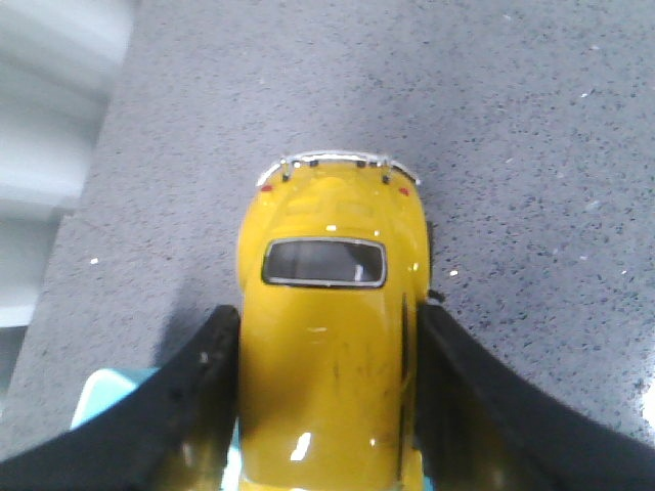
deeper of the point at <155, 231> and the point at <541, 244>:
point at <155, 231>
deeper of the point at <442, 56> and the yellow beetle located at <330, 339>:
point at <442, 56>
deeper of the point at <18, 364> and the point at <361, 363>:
point at <18, 364>
